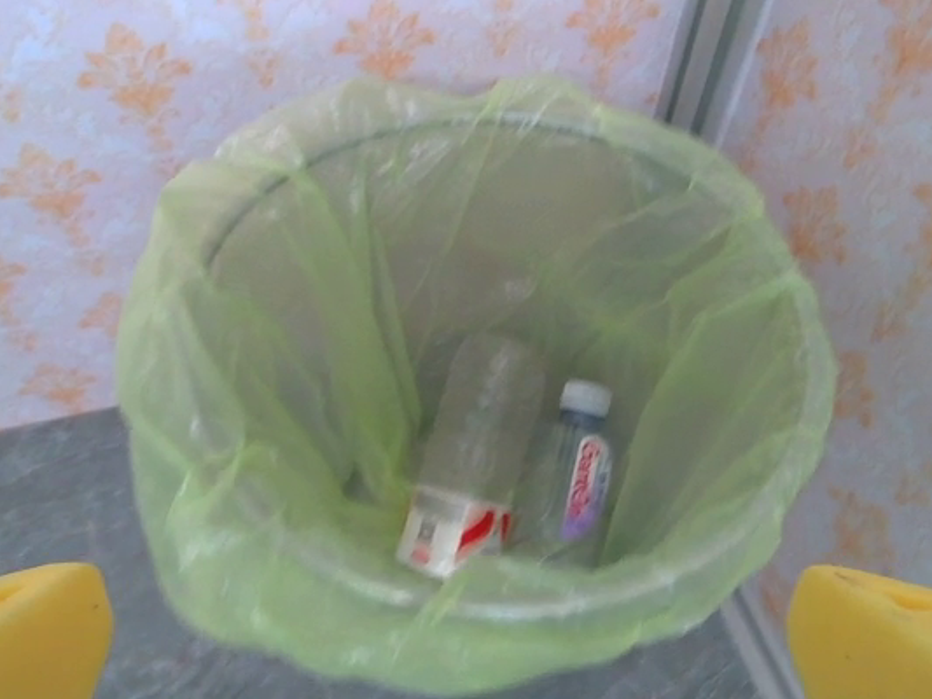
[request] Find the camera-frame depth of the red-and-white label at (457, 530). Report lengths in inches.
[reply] About 16.4 inches
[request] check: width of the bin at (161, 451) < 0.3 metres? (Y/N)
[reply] Y
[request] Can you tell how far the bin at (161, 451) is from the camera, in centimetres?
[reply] About 22.6 centimetres
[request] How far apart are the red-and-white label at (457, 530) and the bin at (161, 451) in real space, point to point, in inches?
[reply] About 9.1 inches
